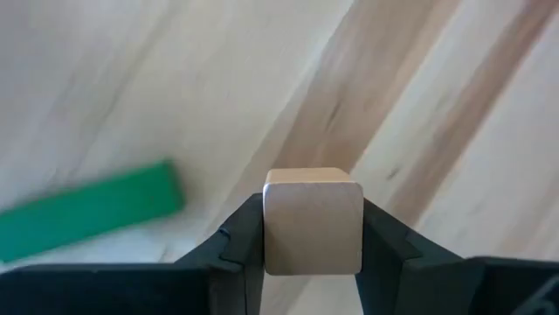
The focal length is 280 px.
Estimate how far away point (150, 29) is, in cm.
12.6
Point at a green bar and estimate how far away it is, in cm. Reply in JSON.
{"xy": [136, 197], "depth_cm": 11.8}
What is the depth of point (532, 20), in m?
0.140
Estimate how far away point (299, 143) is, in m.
0.135
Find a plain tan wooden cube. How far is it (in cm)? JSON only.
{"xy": [313, 196], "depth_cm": 8.1}
